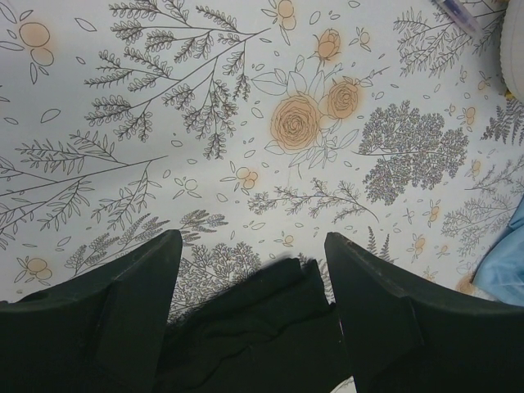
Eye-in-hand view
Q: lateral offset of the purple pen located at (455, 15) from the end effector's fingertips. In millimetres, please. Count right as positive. 151
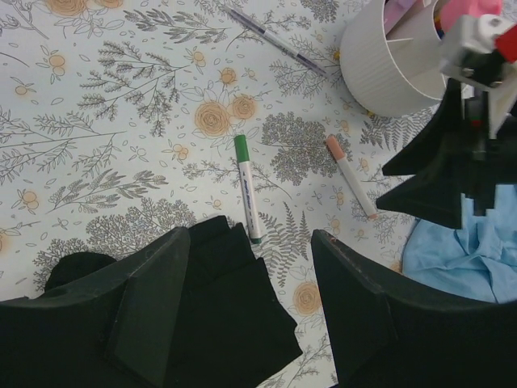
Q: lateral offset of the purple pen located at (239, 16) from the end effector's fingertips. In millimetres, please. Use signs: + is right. -15
